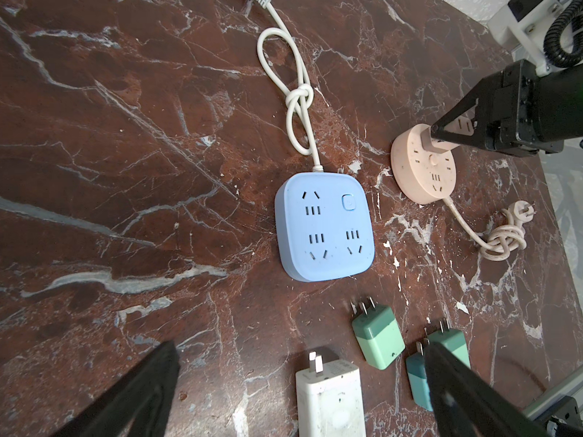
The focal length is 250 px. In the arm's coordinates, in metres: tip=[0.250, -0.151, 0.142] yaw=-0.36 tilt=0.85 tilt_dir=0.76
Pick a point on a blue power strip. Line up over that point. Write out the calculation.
Blue power strip: pixel (321, 207)
Where the gripper would land: (231, 322)
Error right in the image ~ 0.071 m
Error up in the image ~ 0.096 m
Image right, in the arm's axes = (cos(yaw), sin(yaw)) = (cos(-0.36), sin(-0.36)) = (0.936, -0.352)
Image up, in the arm's axes = (-sin(yaw), cos(yaw)) = (0.352, 0.936)
Move = error right * image right + error up * image up = 0.071 * (0.936, -0.352) + 0.096 * (0.352, 0.936) = (0.100, 0.065) m
Goal = tip + move = (0.250, -0.151) + (0.100, 0.065) = (0.350, -0.086) m
Length of the move = sqrt(0.100**2 + 0.065**2) = 0.119 m
Lined up to begin with (within 0.02 m)? 0.119 >= 0.02, so no
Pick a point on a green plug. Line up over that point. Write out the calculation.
Green plug: pixel (450, 337)
Where the gripper would land: (231, 322)
Error right in the image ~ 0.251 m
Error up in the image ~ -0.027 m
Image right, in the arm's axes = (cos(yaw), sin(yaw)) = (cos(-0.36), sin(-0.36)) = (0.936, -0.352)
Image up, in the arm's axes = (-sin(yaw), cos(yaw)) = (0.352, 0.936)
Move = error right * image right + error up * image up = 0.251 * (0.936, -0.352) + (-0.027) * (0.352, 0.936) = (0.225, -0.114) m
Goal = tip + move = (0.250, -0.151) + (0.225, -0.114) = (0.475, -0.265) m
Length of the move = sqrt(0.225**2 + (-0.114)**2) = 0.252 m
Lined up to begin with (within 0.02 m)? 0.252 >= 0.02, so no
